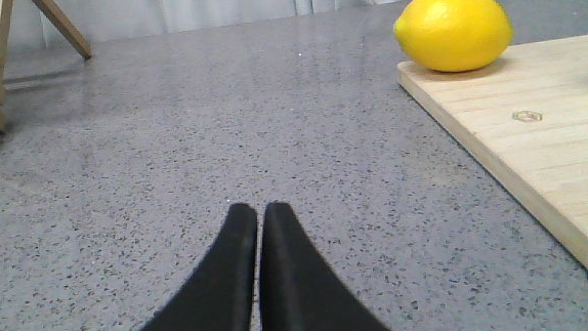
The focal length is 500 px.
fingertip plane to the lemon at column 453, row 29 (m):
0.26
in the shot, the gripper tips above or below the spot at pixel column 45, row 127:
below
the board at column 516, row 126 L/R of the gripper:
right
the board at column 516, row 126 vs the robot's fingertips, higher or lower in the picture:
higher
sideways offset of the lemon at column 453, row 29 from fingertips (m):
right 0.14
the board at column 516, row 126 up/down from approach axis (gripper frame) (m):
down 0.06
